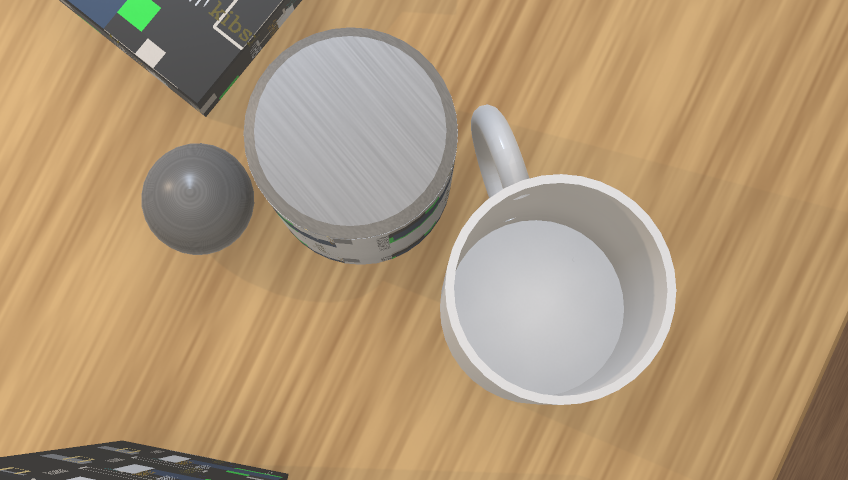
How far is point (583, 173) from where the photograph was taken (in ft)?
2.12

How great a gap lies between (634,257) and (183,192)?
173 mm

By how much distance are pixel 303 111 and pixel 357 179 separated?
0.03 metres

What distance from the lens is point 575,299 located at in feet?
2.09

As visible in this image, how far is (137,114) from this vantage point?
2.124 feet

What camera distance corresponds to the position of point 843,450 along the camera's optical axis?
1.26 metres

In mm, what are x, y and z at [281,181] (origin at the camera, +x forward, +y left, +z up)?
(534, 49, 20)

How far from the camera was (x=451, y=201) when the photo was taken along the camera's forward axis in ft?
2.11

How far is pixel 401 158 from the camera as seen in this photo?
0.54 meters

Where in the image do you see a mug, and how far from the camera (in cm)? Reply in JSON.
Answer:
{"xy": [553, 281], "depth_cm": 63.7}

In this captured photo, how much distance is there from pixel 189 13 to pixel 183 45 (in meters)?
0.01

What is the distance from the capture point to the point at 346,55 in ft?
1.77

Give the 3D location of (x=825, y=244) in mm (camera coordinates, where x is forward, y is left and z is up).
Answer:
(643, -165, -2)

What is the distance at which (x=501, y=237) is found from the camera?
2.096 ft

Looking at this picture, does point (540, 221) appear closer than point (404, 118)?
No

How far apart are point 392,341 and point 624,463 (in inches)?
4.19
